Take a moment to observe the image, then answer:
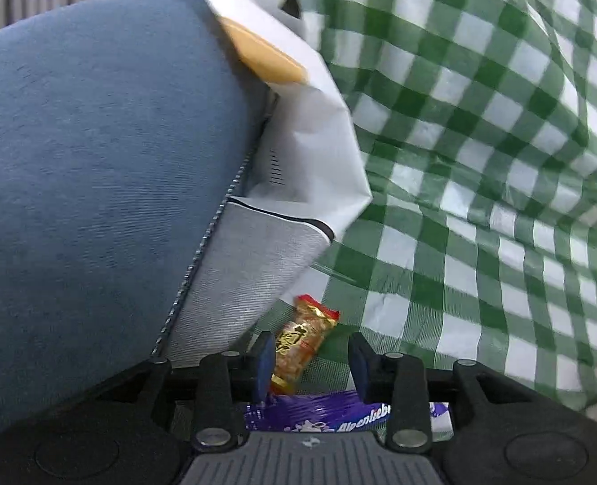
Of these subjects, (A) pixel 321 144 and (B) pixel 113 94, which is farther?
(A) pixel 321 144

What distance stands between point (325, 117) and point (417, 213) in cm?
13.7

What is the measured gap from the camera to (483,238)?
28.2cm

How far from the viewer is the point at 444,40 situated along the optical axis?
229 mm

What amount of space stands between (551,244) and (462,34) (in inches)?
9.77

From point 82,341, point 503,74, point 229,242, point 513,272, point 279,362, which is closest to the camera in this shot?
point 82,341

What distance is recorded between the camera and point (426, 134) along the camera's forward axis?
297mm

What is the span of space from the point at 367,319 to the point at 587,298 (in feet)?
0.907

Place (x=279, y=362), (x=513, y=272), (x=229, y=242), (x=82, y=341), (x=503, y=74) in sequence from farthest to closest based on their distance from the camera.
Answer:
1. (x=513, y=272)
2. (x=503, y=74)
3. (x=229, y=242)
4. (x=279, y=362)
5. (x=82, y=341)

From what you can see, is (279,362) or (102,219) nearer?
(102,219)

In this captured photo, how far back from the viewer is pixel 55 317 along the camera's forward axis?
0.073 meters

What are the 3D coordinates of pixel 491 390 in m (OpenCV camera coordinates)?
(0.052, 0.039, 0.072)

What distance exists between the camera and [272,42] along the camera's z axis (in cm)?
15.5

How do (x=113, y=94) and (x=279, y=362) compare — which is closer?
(x=113, y=94)

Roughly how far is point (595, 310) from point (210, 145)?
0.395m

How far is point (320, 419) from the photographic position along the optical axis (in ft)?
0.449

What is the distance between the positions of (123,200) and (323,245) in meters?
0.113

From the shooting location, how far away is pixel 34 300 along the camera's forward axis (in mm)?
65

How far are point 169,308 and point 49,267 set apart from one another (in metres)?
0.088

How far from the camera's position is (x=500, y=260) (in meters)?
0.270

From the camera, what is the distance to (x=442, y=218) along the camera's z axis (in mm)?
282

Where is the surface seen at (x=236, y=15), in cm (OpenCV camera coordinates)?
(-3.5, -12.5, 15.1)

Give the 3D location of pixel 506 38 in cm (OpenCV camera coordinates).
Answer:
(17.6, -18.0, 20.7)
